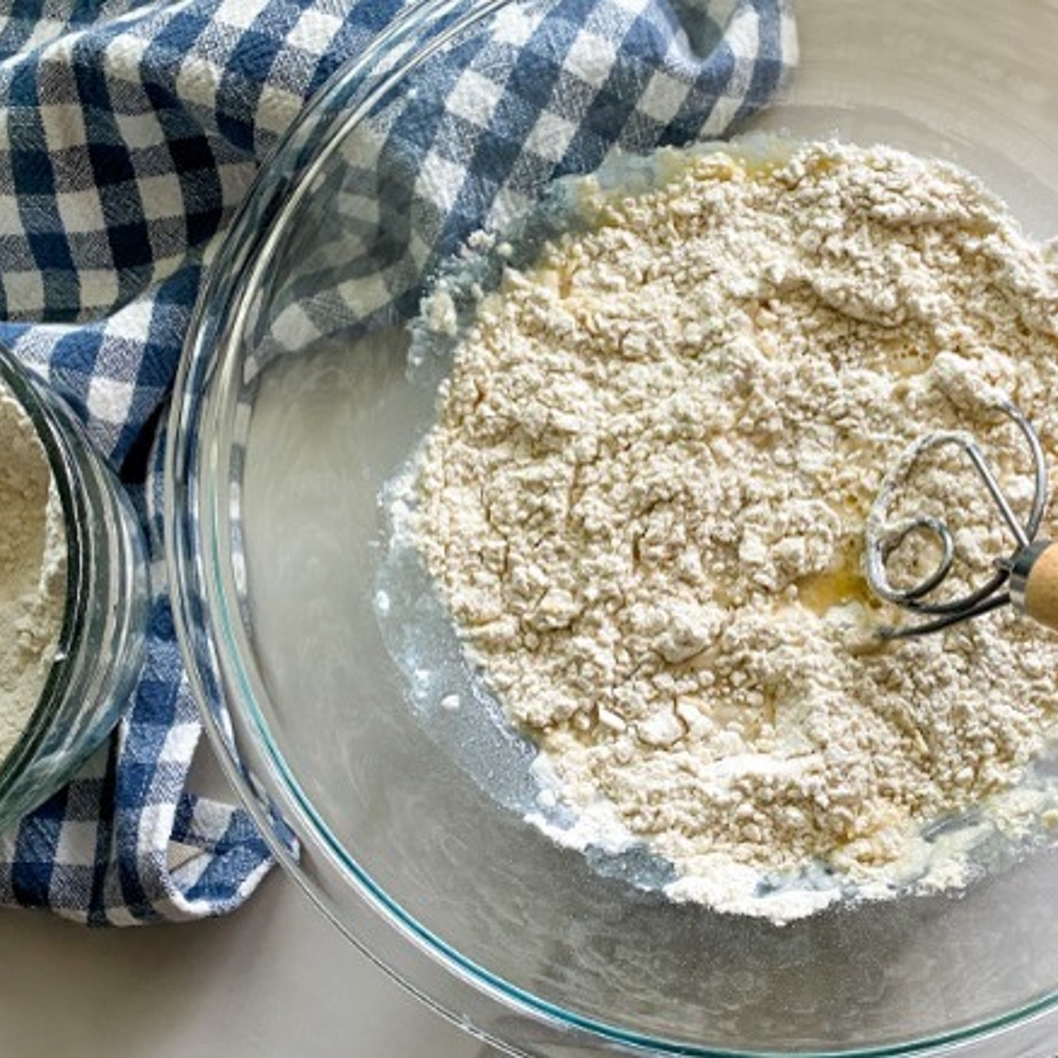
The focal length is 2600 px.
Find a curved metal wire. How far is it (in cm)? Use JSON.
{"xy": [945, 537], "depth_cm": 62.7}
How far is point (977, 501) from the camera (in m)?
0.634
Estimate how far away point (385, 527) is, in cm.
65.3
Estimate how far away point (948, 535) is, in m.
0.628
